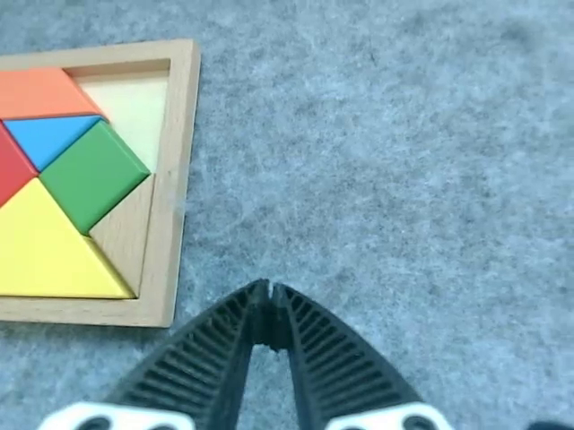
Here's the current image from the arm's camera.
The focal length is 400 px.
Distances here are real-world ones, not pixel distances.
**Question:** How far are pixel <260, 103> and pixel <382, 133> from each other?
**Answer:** 5.2 centimeters

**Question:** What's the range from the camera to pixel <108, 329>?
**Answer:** 15.3 centimeters

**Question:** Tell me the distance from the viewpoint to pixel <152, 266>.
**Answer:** 14.9 centimeters

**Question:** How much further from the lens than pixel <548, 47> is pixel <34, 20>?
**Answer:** 4.9 centimeters

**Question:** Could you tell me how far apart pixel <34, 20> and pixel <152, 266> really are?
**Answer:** 15.2 centimeters

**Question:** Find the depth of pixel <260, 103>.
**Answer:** 16.8 centimeters

